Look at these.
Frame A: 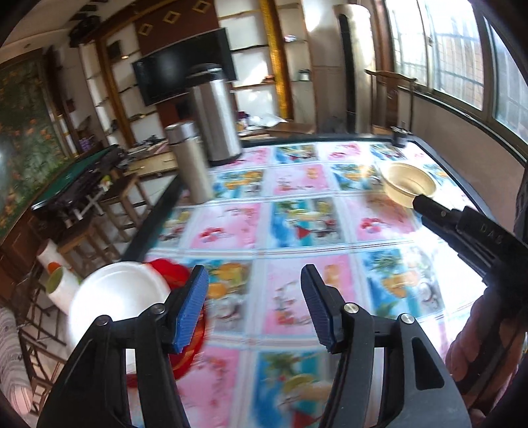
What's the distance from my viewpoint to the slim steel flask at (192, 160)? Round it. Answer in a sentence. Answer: The distance from the camera to the slim steel flask at (192, 160) is 40 cm.
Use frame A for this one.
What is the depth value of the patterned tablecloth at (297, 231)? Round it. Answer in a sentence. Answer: The picture puts the patterned tablecloth at (297, 231) at a depth of 35 cm.
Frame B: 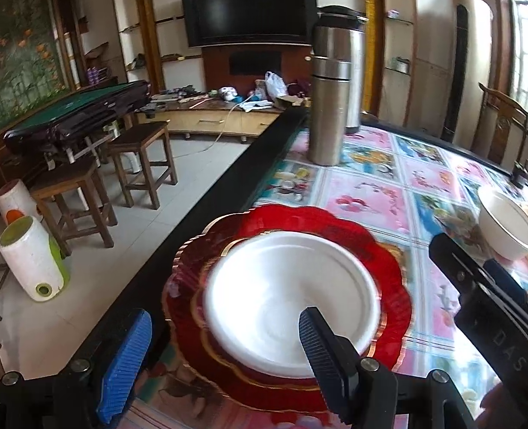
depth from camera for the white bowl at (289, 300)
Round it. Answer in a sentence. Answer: Seen from the camera, the white bowl at (289, 300) lies at a depth of 23 cm.
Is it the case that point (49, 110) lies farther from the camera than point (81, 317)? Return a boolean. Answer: true
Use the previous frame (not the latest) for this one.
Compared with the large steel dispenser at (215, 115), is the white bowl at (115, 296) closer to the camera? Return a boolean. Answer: true
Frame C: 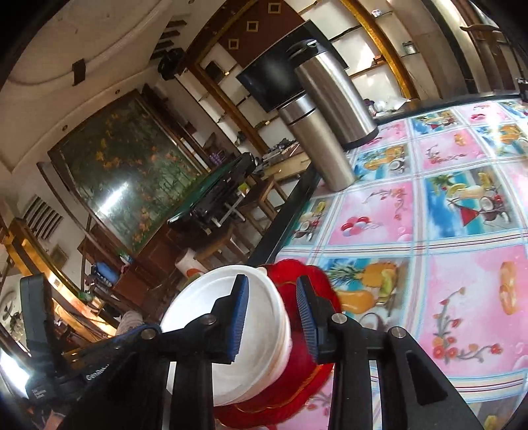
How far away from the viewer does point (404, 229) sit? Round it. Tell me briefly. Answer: Point (404, 229) has a depth from the camera of 22 cm.
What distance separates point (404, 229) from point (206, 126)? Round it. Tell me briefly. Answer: The distance separating point (404, 229) and point (206, 126) is roughly 366 cm.
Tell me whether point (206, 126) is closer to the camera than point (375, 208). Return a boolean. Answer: false
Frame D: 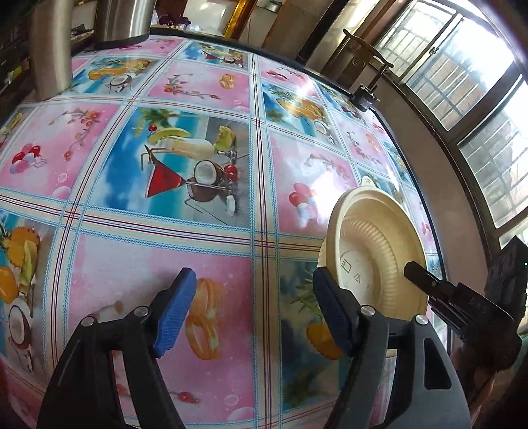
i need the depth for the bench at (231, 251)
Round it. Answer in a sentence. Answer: From where the picture was taken, the bench at (231, 251) is about 14 cm away.
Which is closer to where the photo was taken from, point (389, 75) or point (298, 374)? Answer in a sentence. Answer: Between point (389, 75) and point (298, 374), the one more in the foreground is point (298, 374).
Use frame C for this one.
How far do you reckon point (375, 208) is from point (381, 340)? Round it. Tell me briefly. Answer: Going straight from point (375, 208) to point (381, 340) covers 26 cm.
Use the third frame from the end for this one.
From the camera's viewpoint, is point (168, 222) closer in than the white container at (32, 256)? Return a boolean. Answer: false
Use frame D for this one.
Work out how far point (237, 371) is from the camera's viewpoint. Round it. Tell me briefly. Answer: Looking through the camera, point (237, 371) is about 11 cm away.
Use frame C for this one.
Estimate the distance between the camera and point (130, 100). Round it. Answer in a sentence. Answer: Judging by eye, point (130, 100) is 239 cm from the camera.
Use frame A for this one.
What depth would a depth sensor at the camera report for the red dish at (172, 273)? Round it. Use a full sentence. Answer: The camera's distance to the red dish at (172, 273) comes out to 28 cm.
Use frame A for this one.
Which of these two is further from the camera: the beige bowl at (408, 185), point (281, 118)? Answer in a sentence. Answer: Comparing how far the beige bowl at (408, 185) and point (281, 118) are from the camera, the farther is point (281, 118).
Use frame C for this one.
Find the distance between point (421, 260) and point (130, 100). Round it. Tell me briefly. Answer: As the crow flies, point (421, 260) to point (130, 100) is 405 cm.
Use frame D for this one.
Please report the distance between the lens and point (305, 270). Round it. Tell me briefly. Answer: The z-distance from the camera to point (305, 270) is 16 cm.
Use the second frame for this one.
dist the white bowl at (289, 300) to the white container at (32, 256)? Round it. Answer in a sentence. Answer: The distance from the white bowl at (289, 300) to the white container at (32, 256) is 129 cm.
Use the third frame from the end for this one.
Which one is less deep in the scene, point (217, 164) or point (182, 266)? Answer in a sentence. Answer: Between point (182, 266) and point (217, 164), the nearer to the camera turns out to be point (182, 266).
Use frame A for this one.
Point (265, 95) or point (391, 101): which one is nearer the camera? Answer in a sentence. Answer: Of point (265, 95) and point (391, 101), nearest the camera position is point (391, 101).
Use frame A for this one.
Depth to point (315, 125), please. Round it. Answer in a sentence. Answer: Judging by eye, point (315, 125) is 211 cm from the camera.
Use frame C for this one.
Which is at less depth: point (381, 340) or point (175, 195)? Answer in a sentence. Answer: Checking point (381, 340) against point (175, 195), the one with less depth is point (381, 340).
